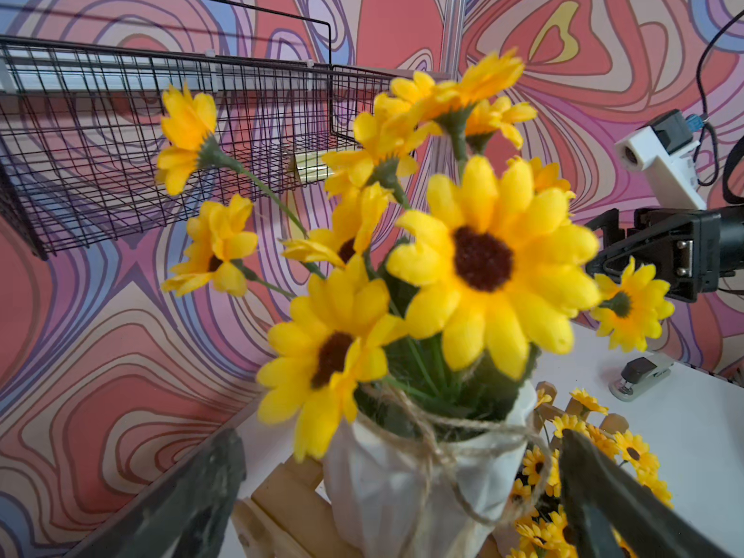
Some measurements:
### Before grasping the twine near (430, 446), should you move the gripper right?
Yes.

